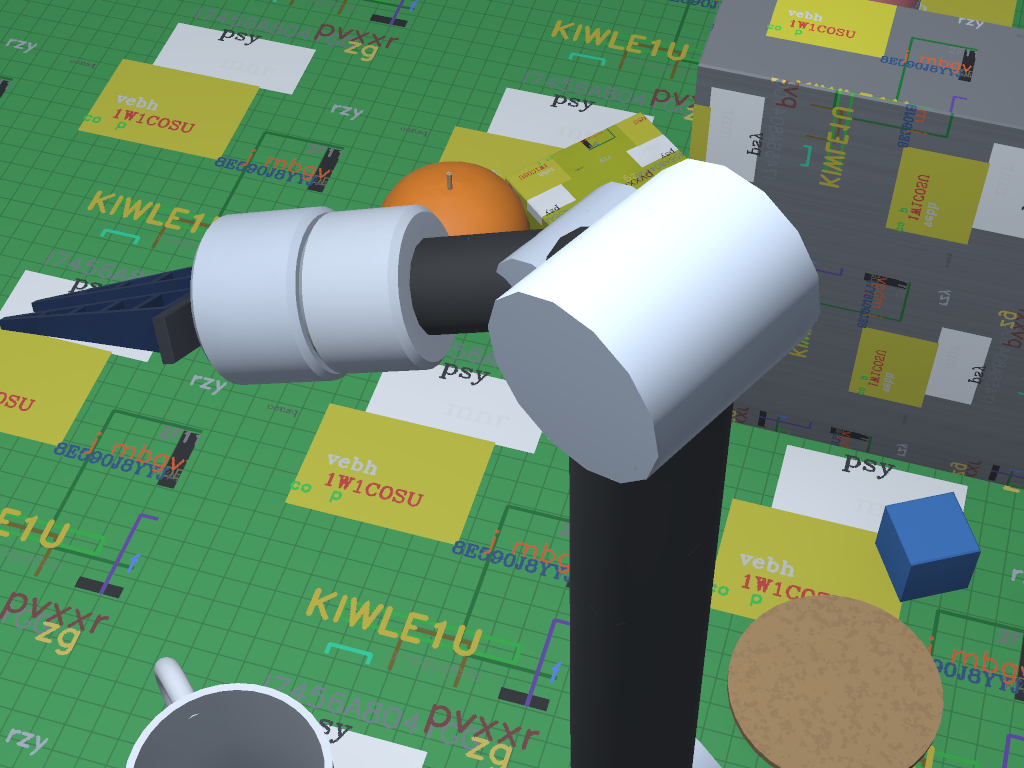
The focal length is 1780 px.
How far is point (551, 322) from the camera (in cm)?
38.7
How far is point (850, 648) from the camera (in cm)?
79.1
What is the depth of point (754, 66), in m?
0.701
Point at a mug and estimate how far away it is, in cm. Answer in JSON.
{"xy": [228, 728], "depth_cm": 72.0}
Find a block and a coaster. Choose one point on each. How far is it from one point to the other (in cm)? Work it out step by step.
Block: at (927, 546), depth ~ 78.9 cm
Coaster: at (834, 687), depth ~ 77.9 cm
Difference in the image plane ~ 7.5 cm
Depth difference = 78.9 - 77.9 = 1.0 cm
Total distance = sqrt(difference in the image plane**2 + depth difference**2) = sqrt(7.5**2 + 1.0**2) = 7.6 cm
